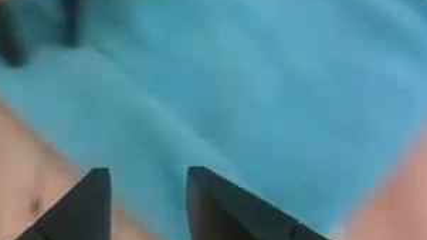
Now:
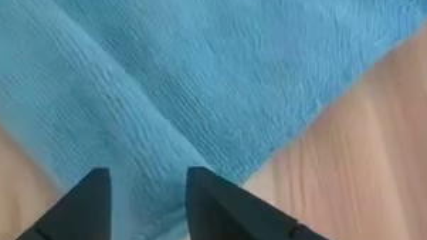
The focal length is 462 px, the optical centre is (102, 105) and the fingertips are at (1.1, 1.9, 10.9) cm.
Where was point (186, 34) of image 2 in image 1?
[259, 102]
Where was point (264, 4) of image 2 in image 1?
[329, 71]
